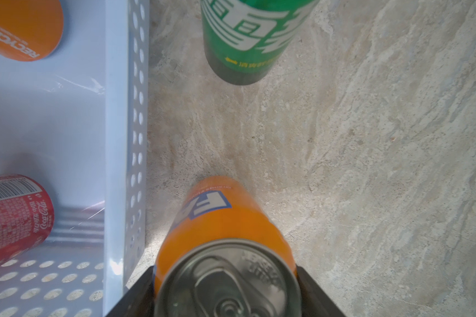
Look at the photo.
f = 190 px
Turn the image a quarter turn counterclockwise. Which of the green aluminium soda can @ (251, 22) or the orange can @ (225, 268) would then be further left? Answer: the green aluminium soda can
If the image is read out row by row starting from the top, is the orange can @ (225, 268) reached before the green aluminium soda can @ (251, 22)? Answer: no
